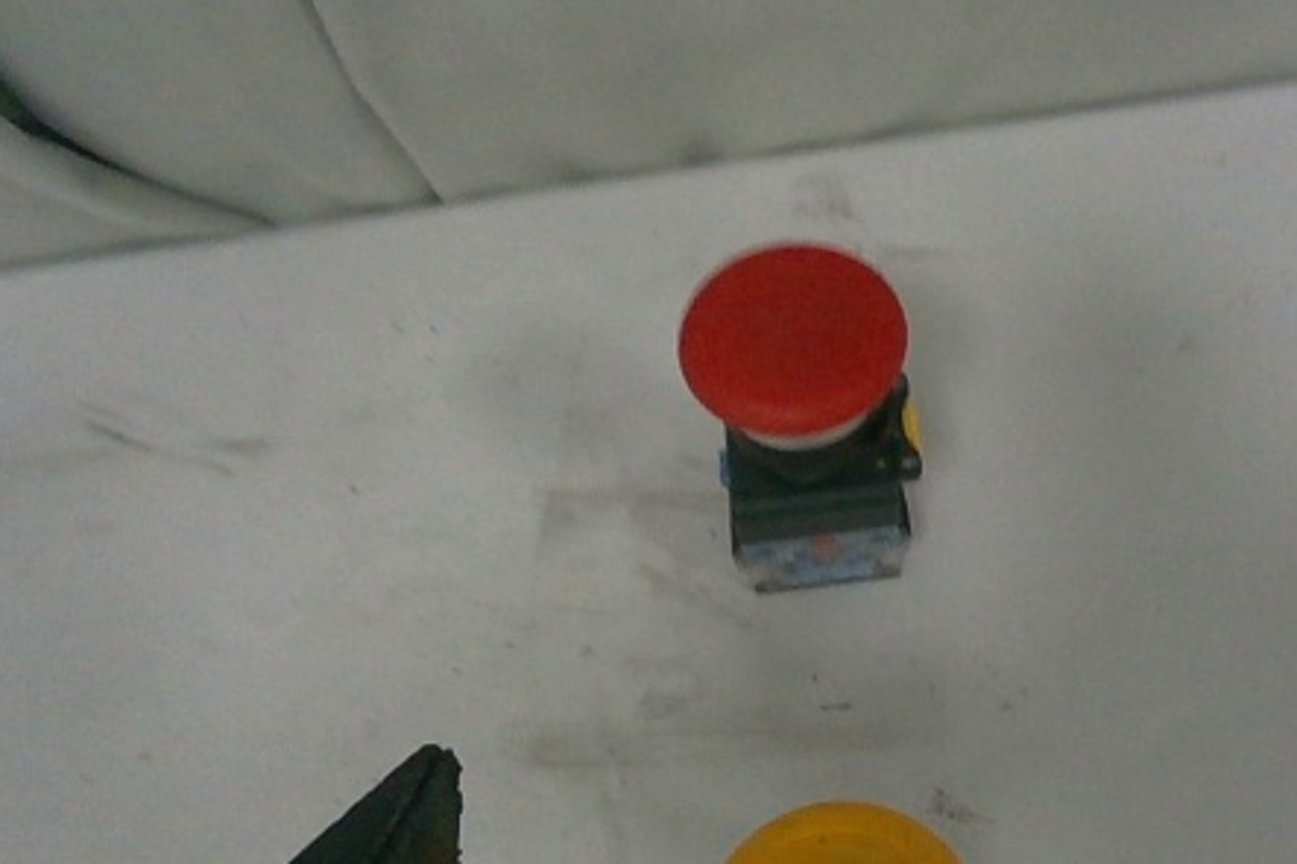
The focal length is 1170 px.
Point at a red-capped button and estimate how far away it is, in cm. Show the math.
Pixel: (789, 344)
Opposite edges: (680, 341), (906, 341)
Apparent size = 906 - 680 = 226 px
True size: about 3.6 cm
Distance from the camera = focal length * true size / apparent size = 1170 * 3.6 / 226 = 18.6 cm
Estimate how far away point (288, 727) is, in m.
0.242
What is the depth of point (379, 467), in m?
0.270
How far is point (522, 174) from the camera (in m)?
0.294
